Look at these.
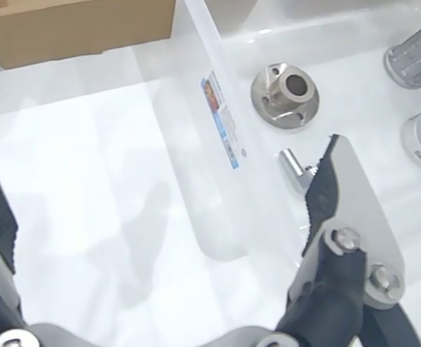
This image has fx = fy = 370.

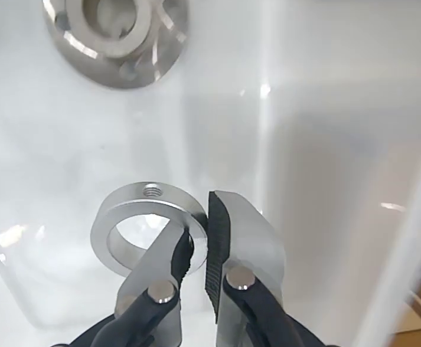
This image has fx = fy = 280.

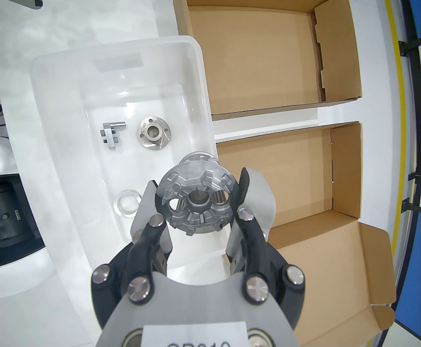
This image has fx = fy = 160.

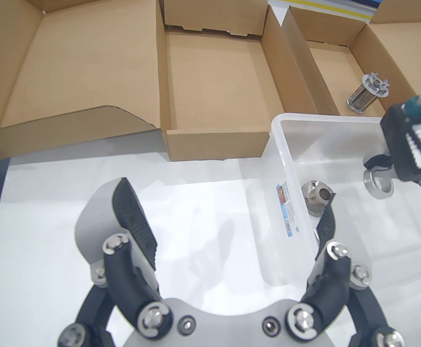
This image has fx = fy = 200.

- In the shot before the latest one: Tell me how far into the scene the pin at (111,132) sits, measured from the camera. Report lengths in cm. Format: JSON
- {"estimate_cm": 25.9}
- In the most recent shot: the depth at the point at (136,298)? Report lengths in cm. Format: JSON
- {"estimate_cm": 6.9}
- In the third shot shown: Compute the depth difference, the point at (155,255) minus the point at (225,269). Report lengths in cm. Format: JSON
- {"estimate_cm": -27.0}
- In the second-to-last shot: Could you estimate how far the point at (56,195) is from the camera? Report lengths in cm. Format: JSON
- {"estimate_cm": 26.0}
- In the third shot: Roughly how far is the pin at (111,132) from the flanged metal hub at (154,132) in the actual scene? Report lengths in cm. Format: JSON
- {"estimate_cm": 6.8}
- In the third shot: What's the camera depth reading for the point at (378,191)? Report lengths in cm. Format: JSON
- {"estimate_cm": 47.2}
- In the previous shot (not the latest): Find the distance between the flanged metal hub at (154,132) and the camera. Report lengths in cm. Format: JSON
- {"estimate_cm": 27.2}
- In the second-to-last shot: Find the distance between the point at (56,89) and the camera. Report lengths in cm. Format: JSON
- {"estimate_cm": 19.1}
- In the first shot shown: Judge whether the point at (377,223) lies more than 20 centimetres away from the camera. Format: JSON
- {"estimate": false}
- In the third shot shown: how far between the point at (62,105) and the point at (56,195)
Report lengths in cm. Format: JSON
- {"estimate_cm": 15.4}
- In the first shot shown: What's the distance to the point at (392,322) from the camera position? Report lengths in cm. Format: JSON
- {"estimate_cm": 9.0}
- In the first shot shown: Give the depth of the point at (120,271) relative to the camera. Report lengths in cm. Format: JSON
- {"estimate_cm": 24.6}
